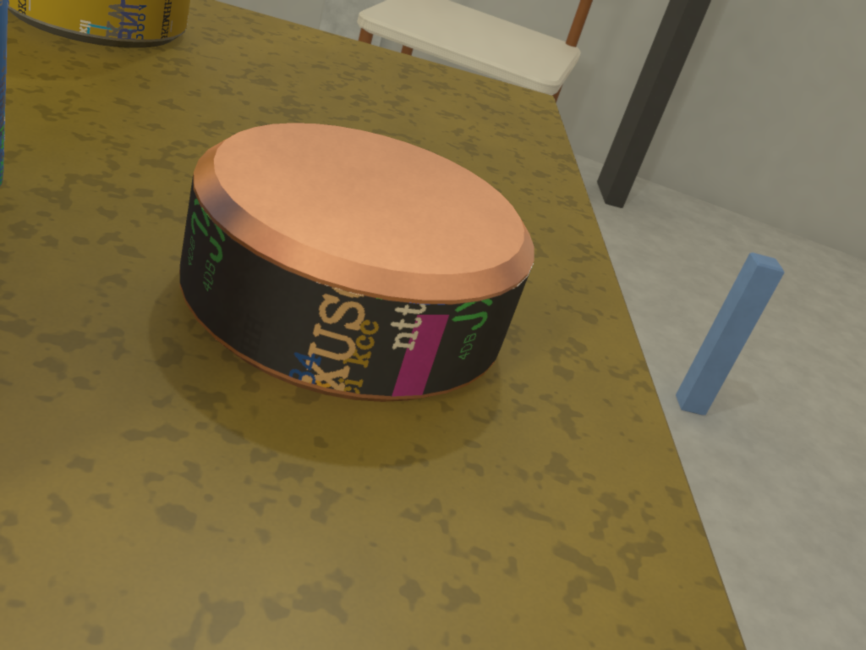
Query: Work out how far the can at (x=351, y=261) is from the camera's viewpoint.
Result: 184 mm
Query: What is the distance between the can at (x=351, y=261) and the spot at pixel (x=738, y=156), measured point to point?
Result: 2829 mm
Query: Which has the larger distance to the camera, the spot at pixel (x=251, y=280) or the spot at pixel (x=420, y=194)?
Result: the spot at pixel (x=420, y=194)
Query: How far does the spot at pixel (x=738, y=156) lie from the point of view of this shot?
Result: 2790 mm
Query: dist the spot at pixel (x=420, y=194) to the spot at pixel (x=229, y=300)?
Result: 57 mm
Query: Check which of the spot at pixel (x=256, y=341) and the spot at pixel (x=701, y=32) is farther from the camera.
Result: the spot at pixel (x=701, y=32)
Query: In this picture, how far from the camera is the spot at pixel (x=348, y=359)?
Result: 192 mm
